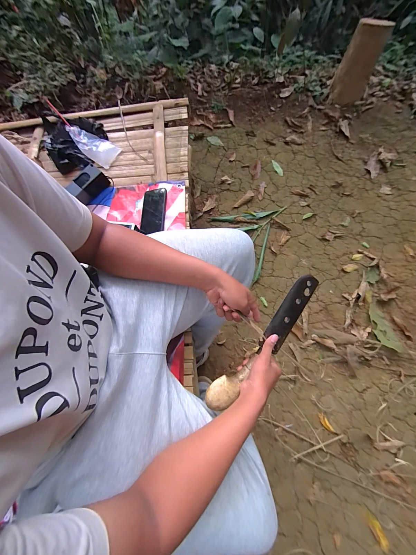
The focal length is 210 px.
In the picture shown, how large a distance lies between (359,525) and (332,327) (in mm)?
679

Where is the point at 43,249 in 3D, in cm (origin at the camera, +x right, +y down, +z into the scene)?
(-21.4, -3.6, 27.9)

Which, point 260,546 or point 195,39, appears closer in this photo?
point 260,546

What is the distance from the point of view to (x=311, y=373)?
911 millimetres

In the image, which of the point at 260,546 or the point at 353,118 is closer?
the point at 260,546

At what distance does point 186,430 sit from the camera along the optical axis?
1.291 feet

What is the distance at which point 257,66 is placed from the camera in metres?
1.560

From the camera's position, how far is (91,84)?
5.231 ft

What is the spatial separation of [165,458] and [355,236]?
4.046 feet

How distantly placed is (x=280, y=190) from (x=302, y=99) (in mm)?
678

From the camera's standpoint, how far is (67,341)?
0.278 metres

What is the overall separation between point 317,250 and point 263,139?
79.2cm

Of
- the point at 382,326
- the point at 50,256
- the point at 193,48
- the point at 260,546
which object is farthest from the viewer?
the point at 193,48

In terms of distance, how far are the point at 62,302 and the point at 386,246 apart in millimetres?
1371

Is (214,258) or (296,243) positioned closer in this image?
(214,258)

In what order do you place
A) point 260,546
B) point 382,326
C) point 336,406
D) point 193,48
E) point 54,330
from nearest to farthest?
point 54,330 → point 260,546 → point 336,406 → point 382,326 → point 193,48

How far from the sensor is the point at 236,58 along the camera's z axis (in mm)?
1609

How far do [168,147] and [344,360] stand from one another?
1.095 m

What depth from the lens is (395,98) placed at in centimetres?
134.1

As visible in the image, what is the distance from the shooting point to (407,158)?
1.213 m

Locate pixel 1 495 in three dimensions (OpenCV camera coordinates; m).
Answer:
(-0.163, 0.172, 0.169)

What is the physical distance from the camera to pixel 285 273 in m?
1.066

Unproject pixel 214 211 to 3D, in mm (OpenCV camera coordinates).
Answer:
(38, -369, 1194)
